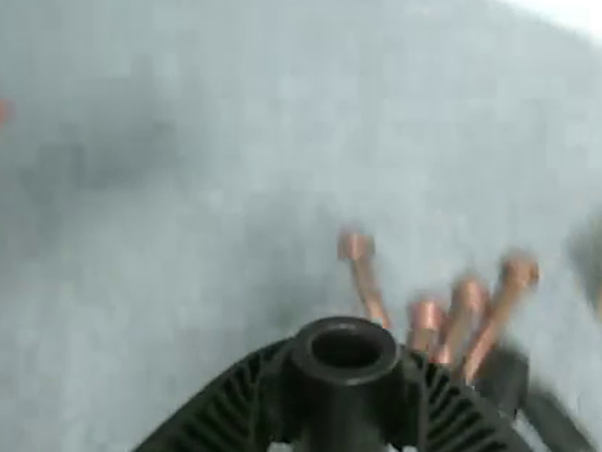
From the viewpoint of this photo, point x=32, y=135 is 42.1 centimetres away.
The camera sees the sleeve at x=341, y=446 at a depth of 11.4 centimetres.
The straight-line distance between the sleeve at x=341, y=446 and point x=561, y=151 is 30.8 centimetres.
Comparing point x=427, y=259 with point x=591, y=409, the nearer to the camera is point x=591, y=409.
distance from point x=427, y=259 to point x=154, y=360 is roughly 14.4 centimetres
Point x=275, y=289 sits 33.1 centimetres from the camera.
